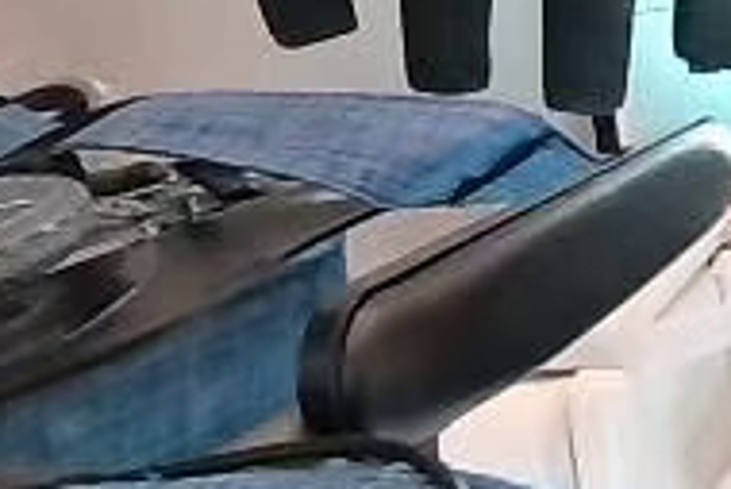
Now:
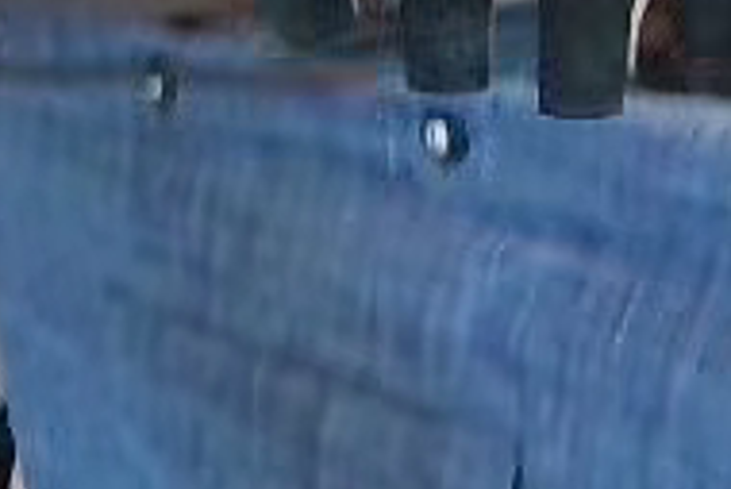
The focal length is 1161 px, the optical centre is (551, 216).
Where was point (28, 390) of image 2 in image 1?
out of view
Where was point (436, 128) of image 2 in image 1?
out of view
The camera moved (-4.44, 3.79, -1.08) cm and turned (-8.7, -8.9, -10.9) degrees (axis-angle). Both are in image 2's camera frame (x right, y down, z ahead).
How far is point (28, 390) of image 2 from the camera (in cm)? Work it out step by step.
In image 1: out of view, so can't triangulate
Depth by eye ≈ 47.1 cm
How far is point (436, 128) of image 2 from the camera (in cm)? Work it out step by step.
In image 1: out of view, so can't triangulate
Depth by eye ≈ 30.7 cm
